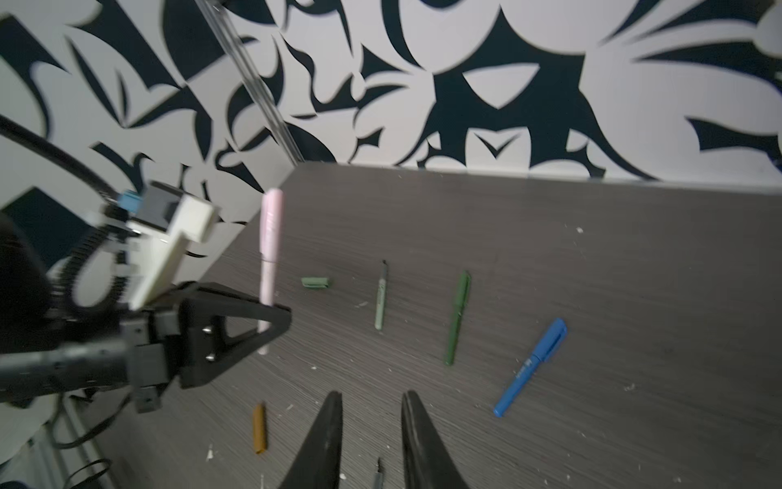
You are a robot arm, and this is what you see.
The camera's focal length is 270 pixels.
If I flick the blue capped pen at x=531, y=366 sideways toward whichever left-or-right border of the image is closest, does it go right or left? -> right
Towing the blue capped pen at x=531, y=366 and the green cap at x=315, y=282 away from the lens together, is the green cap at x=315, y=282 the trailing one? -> no
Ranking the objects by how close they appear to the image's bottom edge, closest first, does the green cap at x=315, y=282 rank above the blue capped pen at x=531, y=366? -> no
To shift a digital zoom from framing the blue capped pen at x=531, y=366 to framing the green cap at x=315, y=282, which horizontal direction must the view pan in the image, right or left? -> left
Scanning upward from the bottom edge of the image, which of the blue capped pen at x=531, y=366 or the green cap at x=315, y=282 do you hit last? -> the green cap
